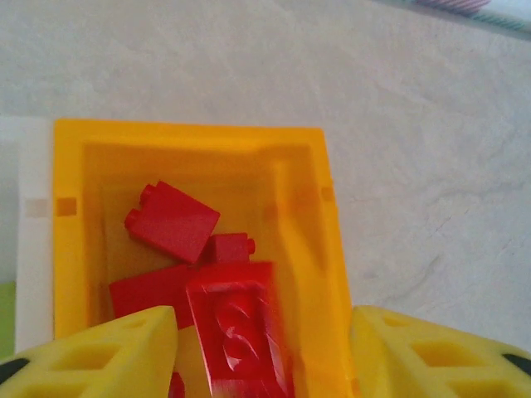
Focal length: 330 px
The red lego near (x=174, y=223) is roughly 3.9 centimeters across.
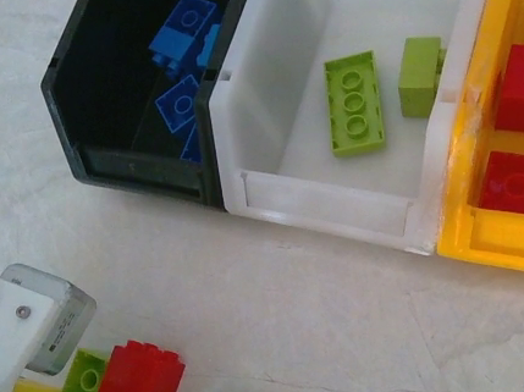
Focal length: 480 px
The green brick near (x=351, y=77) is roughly 3.1 centimeters across.
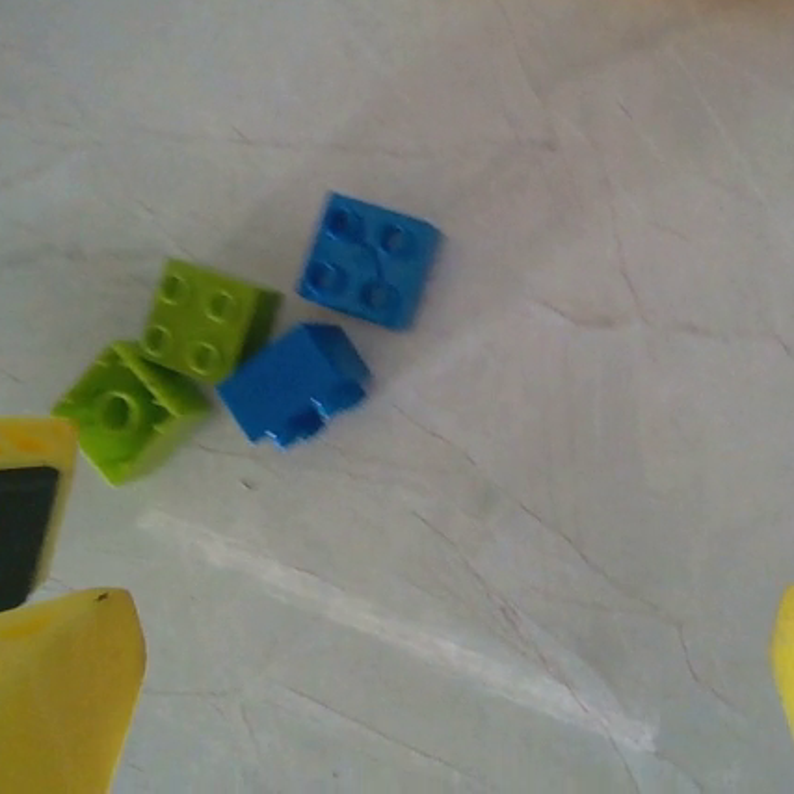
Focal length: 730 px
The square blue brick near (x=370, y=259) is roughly 3.3 centimeters across.
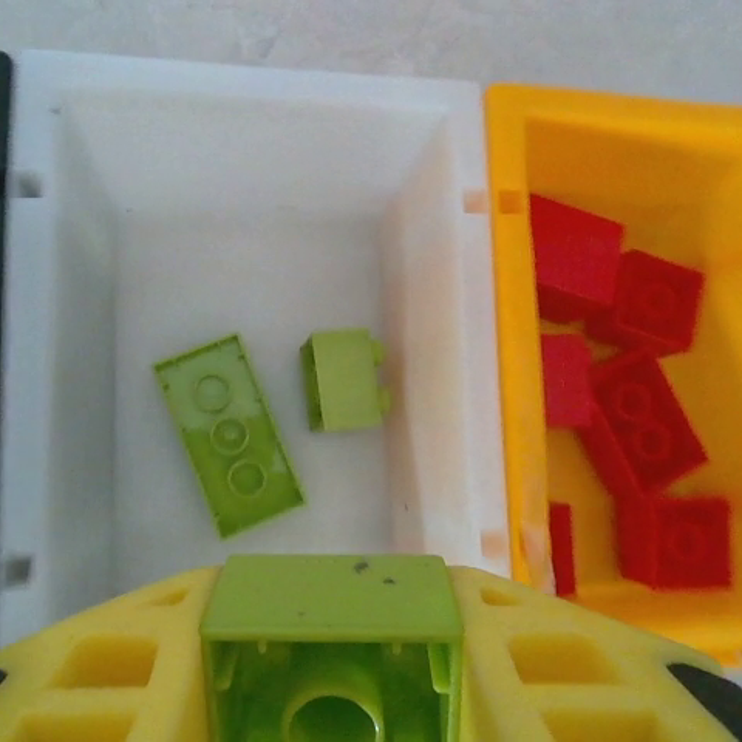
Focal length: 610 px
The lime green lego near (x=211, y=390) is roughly 3.0 centimeters across.
